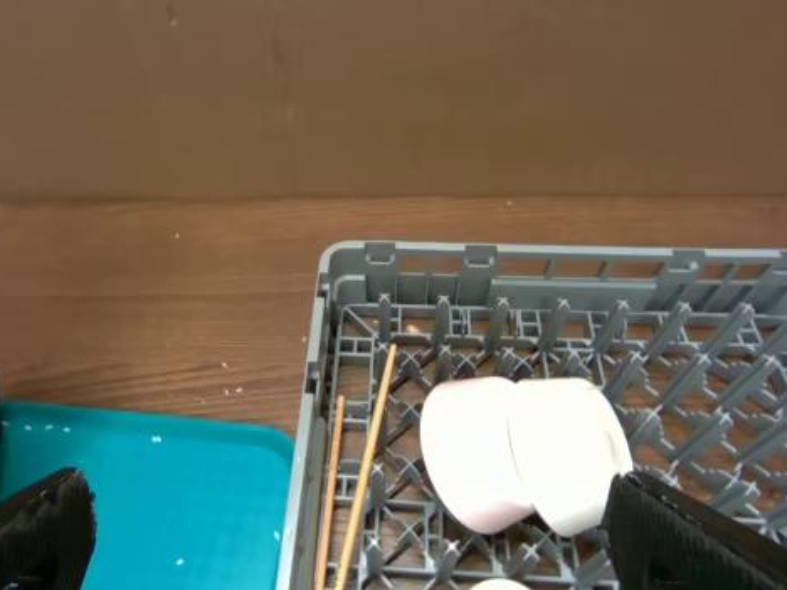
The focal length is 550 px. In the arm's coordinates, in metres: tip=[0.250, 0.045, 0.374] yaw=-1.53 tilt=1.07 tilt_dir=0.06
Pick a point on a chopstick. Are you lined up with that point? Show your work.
Chopstick: at (385, 375)
Going straight down, the gripper lands: below the picture
Error right in the picture ~ 0.015 m
Error up in the picture ~ 0.186 m
Picture right, in the arm's axes = (cos(yaw), sin(yaw)) = (cos(-1.53), sin(-1.53)) = (0.041, -0.999)
Picture up, in the arm's axes = (-sin(yaw), cos(yaw)) = (0.999, 0.041)
Move = error right * picture right + error up * picture up = 0.015 * (0.041, -0.999) + 0.186 * (0.999, 0.041) = (0.186, -0.007) m
Target = tip + move = (0.250, 0.045) + (0.186, -0.007) = (0.436, 0.038) m
Length of the move = sqrt(0.186**2 + (-0.007)**2) = 0.186 m
Lined up (within 0.02 m)? 0.186 >= 0.02, so no
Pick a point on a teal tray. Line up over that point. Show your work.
Teal tray: at (189, 476)
Going straight down, the gripper lands: below the picture
Error right in the picture ~ -0.164 m
Error up in the picture ~ 0.141 m
Picture right, in the arm's axes = (cos(yaw), sin(yaw)) = (cos(-1.53), sin(-1.53)) = (0.041, -0.999)
Picture up, in the arm's axes = (-sin(yaw), cos(yaw)) = (0.999, 0.041)
Move = error right * picture right + error up * picture up = -0.164 * (0.041, -0.999) + 0.141 * (0.999, 0.041) = (0.134, 0.170) m
Target = tip + move = (0.250, 0.045) + (0.134, 0.170) = (0.384, 0.215) m
Length of the move = sqrt(0.134**2 + 0.170**2) = 0.216 m
Lined up already (within 0.02 m)? 0.216 >= 0.02, so no
